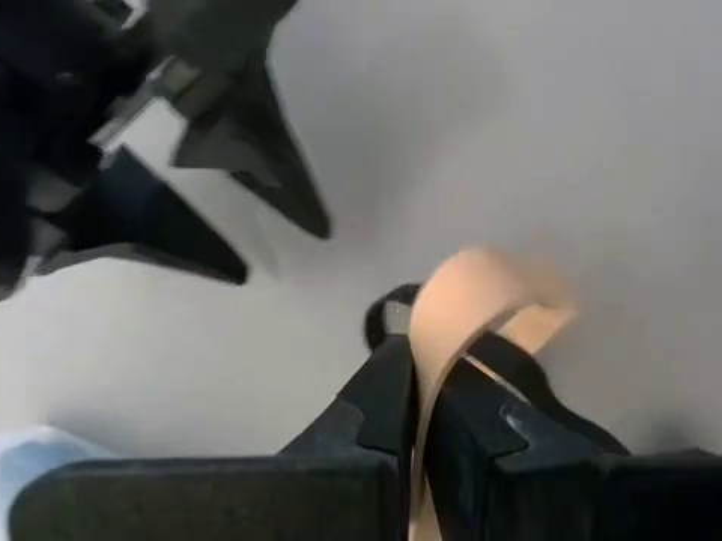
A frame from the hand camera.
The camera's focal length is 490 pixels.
From the camera, pixel [122, 298] is more distant than pixel [127, 248] by 79 mm.
Between pixel [572, 338] and pixel [175, 51], the more distant from the lens is pixel [572, 338].
Of pixel [87, 376] and pixel [712, 235], nearest the camera position is pixel [712, 235].
From the viewpoint of this photo, pixel [0, 245] is 101 mm away.
